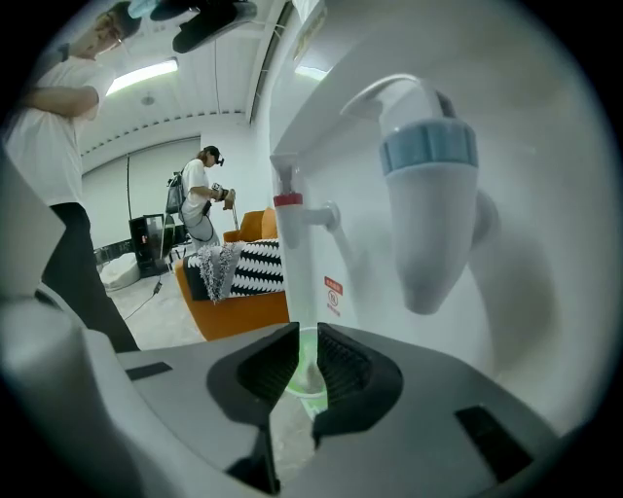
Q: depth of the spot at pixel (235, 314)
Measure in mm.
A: 521
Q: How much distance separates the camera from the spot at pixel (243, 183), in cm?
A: 236.7
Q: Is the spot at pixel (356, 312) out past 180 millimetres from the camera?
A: No
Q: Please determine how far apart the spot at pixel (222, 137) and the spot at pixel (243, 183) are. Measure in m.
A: 1.034
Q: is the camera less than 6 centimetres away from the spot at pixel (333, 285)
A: No
